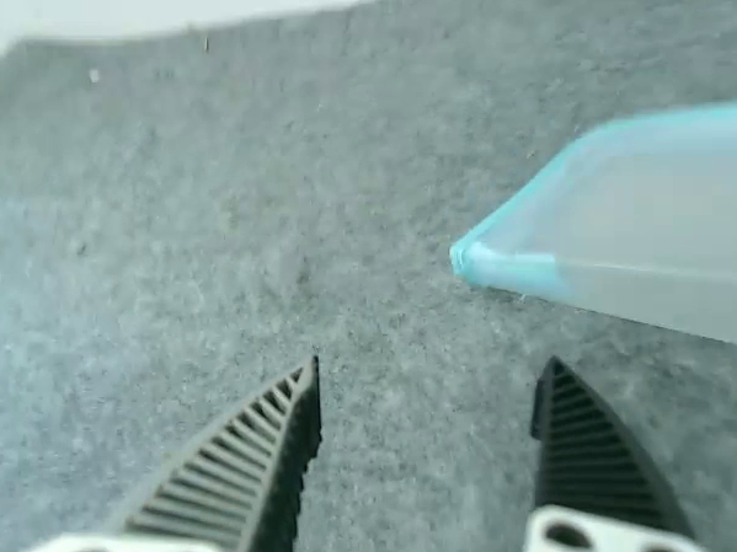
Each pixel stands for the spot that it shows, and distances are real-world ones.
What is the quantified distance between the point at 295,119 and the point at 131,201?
0.120m

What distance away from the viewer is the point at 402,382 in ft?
0.875

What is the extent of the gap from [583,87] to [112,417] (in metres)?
0.326

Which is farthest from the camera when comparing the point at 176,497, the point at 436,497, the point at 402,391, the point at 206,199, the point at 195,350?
the point at 206,199

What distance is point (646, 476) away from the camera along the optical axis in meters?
0.086

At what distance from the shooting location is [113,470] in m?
0.276

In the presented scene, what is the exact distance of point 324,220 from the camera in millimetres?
325

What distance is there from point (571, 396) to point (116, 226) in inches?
12.76

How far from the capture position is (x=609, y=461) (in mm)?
90

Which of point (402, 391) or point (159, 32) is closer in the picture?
point (402, 391)

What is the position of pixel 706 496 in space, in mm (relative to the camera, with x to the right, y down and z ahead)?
(134, 87, 218)

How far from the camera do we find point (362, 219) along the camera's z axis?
1.049 feet

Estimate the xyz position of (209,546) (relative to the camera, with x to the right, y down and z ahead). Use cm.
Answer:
(-2.1, 3.5, 7.3)

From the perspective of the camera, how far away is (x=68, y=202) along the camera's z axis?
0.379m

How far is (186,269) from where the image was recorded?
32.8 cm

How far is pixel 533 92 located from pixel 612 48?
0.059m

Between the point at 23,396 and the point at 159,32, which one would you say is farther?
the point at 159,32

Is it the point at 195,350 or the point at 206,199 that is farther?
the point at 206,199

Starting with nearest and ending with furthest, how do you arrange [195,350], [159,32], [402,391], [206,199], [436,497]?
1. [436,497]
2. [402,391]
3. [195,350]
4. [206,199]
5. [159,32]

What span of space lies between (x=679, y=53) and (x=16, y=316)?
43.1 centimetres

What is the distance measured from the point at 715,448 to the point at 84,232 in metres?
0.365

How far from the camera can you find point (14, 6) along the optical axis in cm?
47.1

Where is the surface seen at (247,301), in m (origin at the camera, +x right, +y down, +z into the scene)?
(-0.067, 0.014, 0.308)
